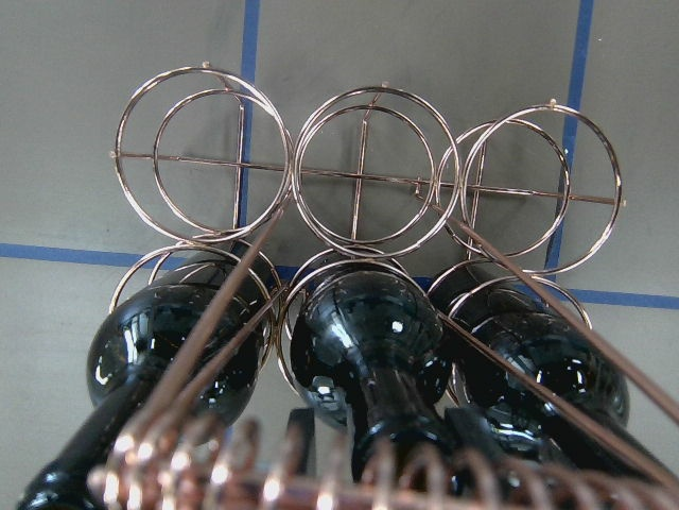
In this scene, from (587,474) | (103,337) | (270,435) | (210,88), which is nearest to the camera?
(587,474)

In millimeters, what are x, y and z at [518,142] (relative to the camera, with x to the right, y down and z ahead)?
(131, -83, 365)

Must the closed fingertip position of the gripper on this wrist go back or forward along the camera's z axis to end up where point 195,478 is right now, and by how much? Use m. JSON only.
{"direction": "back", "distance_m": 0.049}

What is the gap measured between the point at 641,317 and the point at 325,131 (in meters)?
0.286

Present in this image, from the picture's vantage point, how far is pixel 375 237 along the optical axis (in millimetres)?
369

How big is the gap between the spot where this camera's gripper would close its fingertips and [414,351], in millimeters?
50

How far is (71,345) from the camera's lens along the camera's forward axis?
374 mm

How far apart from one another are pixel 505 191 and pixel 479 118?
0.057 meters

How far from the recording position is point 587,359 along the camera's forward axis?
0.692 ft

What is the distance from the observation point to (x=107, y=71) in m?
0.346

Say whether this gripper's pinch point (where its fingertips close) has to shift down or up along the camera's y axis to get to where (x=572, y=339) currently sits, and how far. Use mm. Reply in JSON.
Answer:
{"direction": "up", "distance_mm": 20}

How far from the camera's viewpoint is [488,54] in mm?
355

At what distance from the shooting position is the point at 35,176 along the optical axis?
35.5cm

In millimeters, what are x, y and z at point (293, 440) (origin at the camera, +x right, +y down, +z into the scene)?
(-13, 51, 136)

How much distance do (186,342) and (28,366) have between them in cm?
25.7

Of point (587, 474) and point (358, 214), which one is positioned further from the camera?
point (358, 214)

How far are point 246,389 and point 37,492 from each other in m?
0.103

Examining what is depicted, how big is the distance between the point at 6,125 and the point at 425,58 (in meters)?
0.302

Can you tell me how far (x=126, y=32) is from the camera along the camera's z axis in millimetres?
343

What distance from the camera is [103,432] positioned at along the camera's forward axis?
14.4 cm

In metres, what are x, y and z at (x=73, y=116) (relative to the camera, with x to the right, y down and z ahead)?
(-0.190, -0.099, 0.350)

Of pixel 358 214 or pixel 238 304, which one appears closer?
pixel 238 304

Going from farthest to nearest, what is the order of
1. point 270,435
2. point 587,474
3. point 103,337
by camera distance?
point 270,435, point 103,337, point 587,474

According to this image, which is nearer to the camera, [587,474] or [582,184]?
[587,474]

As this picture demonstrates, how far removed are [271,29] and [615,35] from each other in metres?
0.249

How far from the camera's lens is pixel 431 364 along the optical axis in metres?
0.210

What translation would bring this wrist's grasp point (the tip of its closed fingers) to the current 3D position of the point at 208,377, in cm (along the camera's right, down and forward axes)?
(-6.5, -0.9, 3.7)
